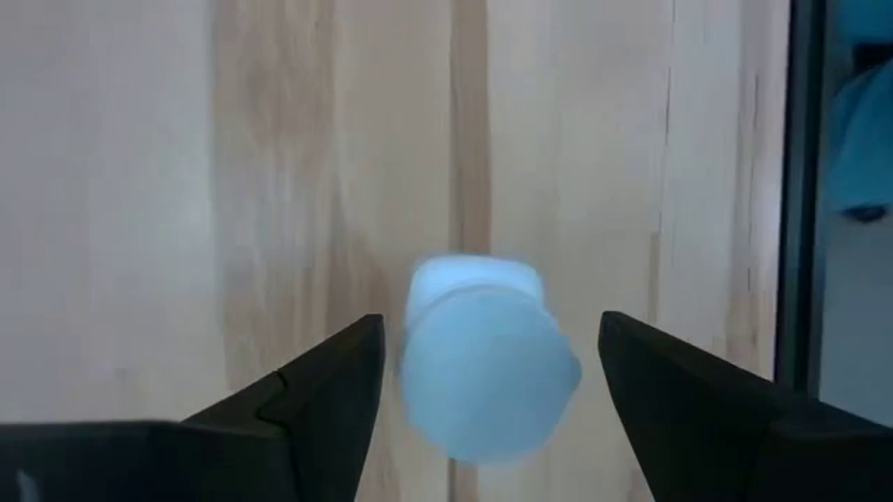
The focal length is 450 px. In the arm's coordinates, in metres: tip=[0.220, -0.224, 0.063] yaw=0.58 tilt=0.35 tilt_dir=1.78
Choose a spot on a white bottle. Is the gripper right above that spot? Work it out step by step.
White bottle: pixel (491, 364)
Where the gripper would land: (492, 334)
Gap right in the picture ≈ -0.004 m
Gap up in the picture ≈ -0.003 m
Picture right, in the arm's axes = (cos(yaw), sin(yaw)) = (cos(0.58), sin(0.58)) = (0.836, 0.548)
Picture up, in the arm's axes = (-sin(yaw), cos(yaw)) = (-0.548, 0.836)
Move = gap right · picture right + gap up · picture up = -0.004 · (0.836, 0.548) + (-0.003) · (-0.548, 0.836) = (-0.002, -0.005) m
Target = tip + move = (0.220, -0.224) + (-0.002, -0.005) = (0.218, -0.229) m
Distance to move = √((-0.002)² + (-0.005)²) = 0.005 m
Lined up (within 0.02 m)? 0.005 < 0.02, so yes
